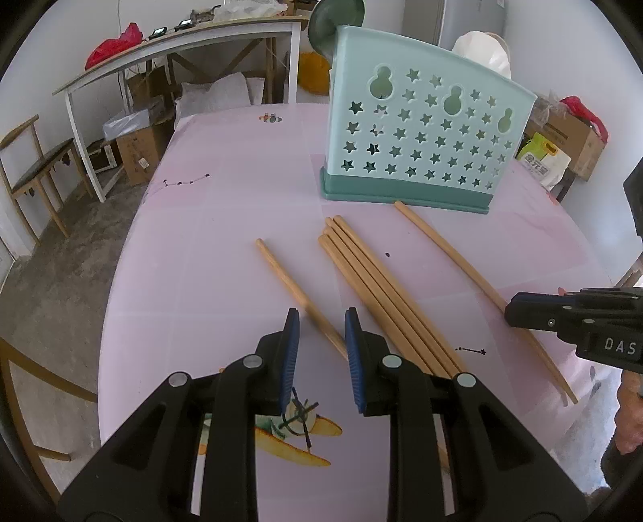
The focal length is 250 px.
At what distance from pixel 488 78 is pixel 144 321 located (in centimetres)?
29.1

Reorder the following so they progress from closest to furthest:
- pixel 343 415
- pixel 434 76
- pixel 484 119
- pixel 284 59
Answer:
pixel 343 415
pixel 434 76
pixel 484 119
pixel 284 59

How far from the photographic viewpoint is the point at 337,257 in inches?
6.24

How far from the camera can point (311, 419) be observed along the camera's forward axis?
9.7cm

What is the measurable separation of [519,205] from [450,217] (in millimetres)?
155

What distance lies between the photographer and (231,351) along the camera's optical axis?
0.379 feet

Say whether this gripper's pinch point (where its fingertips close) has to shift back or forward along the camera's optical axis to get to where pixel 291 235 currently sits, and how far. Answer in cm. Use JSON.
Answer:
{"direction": "forward", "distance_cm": 4.4}

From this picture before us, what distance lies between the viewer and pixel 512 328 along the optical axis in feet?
0.434

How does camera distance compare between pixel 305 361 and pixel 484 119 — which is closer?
pixel 305 361

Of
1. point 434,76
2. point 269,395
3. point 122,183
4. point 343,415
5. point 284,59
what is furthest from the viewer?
point 284,59

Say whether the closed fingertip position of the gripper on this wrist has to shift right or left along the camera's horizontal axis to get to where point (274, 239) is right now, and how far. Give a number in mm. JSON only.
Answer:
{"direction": "left", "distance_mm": 34}

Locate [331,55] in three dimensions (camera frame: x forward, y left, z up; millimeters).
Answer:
(129, -6, 138)

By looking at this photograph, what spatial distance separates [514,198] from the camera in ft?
0.861

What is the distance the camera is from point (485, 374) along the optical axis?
11.2cm

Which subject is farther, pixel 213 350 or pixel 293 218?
pixel 293 218

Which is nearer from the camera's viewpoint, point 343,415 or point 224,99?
point 343,415

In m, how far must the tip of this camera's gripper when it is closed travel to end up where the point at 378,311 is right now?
0.031

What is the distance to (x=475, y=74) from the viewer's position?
118 millimetres

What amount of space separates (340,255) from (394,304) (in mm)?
47

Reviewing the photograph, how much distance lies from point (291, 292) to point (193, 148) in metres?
0.260

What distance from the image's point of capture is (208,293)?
137 millimetres

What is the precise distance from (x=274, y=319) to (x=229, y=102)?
140.6 centimetres

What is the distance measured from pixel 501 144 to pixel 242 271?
0.779 feet

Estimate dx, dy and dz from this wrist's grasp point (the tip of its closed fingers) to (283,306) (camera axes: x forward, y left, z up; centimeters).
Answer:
(0.6, 2.2, 0.7)

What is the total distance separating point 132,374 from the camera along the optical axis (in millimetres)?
96

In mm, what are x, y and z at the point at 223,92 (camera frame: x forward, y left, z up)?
(1059, 548, 901)

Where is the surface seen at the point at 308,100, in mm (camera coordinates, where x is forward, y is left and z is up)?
(1423, 100, 1047)
